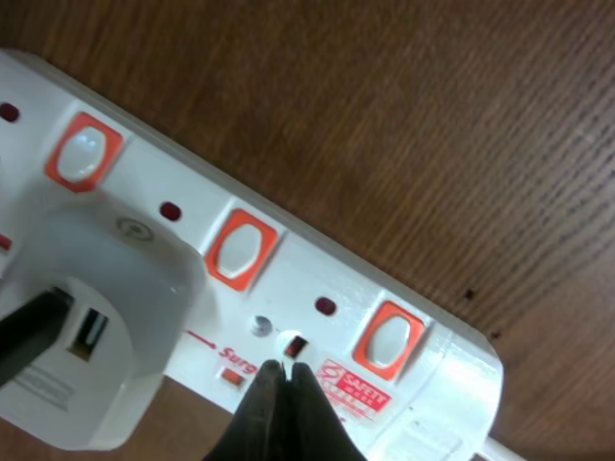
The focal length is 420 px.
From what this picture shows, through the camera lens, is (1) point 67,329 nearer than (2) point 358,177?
Yes

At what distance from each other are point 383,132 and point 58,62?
0.369ft

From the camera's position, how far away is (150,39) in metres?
0.13

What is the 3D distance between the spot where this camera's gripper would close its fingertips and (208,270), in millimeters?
44

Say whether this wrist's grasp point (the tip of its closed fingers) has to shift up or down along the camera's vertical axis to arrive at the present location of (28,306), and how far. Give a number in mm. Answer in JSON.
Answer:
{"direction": "up", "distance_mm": 19}

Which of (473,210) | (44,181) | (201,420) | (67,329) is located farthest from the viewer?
(201,420)

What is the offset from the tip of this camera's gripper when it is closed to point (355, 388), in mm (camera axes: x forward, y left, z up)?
(38, -19, -16)

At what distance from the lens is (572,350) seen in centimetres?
15.5

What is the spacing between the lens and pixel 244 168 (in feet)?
0.47

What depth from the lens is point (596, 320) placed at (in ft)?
0.50

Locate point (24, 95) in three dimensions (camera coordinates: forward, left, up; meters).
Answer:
(0.117, 0.083, 0.040)

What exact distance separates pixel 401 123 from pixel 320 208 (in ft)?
0.13

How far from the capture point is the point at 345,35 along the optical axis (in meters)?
0.13

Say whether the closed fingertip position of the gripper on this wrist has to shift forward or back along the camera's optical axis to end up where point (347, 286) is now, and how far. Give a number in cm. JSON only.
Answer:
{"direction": "forward", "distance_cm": 3.4}

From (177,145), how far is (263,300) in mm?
58

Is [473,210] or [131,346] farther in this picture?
[473,210]

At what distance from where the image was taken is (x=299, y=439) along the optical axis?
0.06 m

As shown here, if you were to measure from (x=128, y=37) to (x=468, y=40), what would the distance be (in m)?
0.11

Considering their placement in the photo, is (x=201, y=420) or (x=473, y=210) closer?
(x=473, y=210)

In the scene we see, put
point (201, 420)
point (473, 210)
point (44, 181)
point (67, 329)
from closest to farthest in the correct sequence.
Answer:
point (67, 329)
point (44, 181)
point (473, 210)
point (201, 420)

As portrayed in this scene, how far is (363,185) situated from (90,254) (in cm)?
8.7

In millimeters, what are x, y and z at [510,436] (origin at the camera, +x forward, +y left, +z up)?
(167, -80, -81)

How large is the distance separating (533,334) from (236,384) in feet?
0.35

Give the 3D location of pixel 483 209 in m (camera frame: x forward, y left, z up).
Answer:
(0.143, -0.059, 0.007)

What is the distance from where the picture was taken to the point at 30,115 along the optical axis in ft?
0.39

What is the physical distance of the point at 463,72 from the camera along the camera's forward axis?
0.13m

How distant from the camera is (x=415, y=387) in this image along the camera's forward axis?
133 millimetres
